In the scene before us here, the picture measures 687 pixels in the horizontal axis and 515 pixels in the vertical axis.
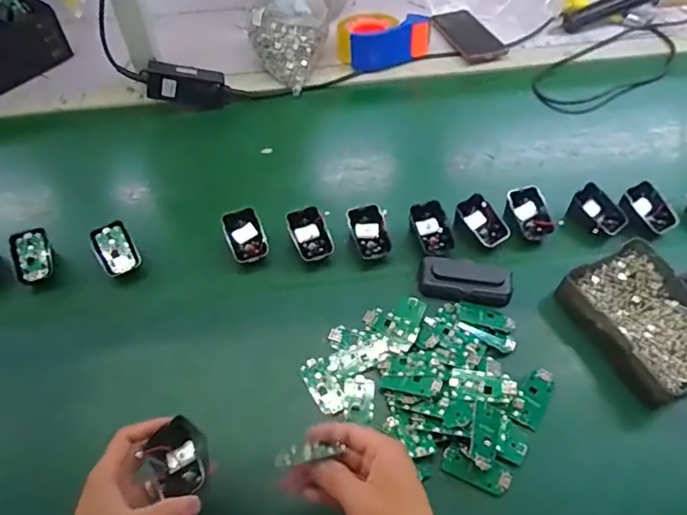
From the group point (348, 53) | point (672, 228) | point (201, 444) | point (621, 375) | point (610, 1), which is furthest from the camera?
point (610, 1)

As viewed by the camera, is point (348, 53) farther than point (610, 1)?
No

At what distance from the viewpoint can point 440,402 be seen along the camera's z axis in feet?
1.729

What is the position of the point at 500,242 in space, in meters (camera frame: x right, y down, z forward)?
(0.201, -0.019, 0.675)

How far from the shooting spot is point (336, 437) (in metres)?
0.437

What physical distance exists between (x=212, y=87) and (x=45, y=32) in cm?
32.1

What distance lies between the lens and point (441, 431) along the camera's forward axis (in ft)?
1.688

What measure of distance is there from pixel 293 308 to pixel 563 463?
0.379m

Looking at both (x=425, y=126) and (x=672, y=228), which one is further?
(x=425, y=126)

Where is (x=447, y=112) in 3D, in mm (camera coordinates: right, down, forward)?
(174, -244, 882)

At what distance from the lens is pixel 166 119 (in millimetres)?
816

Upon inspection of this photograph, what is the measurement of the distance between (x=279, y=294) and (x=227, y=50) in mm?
515

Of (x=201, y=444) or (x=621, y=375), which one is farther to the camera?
(x=621, y=375)

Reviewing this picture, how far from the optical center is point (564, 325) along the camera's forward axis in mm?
603

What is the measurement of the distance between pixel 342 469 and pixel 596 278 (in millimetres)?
379

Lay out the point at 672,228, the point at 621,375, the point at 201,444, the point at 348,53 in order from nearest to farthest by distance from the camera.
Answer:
the point at 201,444, the point at 621,375, the point at 672,228, the point at 348,53

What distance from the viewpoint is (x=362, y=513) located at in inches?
15.47

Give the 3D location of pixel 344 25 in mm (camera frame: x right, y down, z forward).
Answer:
(1, -390, 881)

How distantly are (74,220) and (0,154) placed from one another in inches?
5.44

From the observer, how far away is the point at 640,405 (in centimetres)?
55.4

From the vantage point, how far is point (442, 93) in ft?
2.877

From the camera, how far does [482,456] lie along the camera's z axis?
0.496 meters

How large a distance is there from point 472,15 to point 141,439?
2.978 ft
